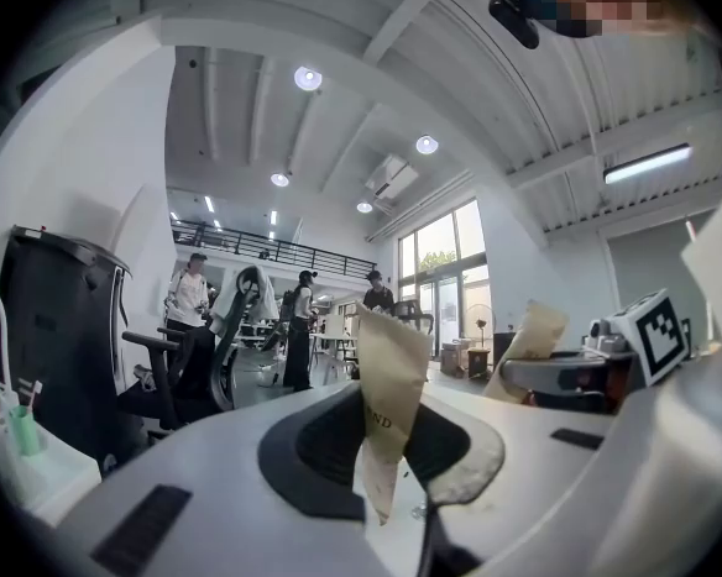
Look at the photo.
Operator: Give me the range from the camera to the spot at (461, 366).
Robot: Roughly 319cm.
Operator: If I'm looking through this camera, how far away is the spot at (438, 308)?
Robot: Roughly 492cm.
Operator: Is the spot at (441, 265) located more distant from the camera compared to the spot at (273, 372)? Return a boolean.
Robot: True
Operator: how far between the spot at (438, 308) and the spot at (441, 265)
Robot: Roughly 123cm.
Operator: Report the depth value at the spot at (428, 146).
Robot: Roughly 355cm.
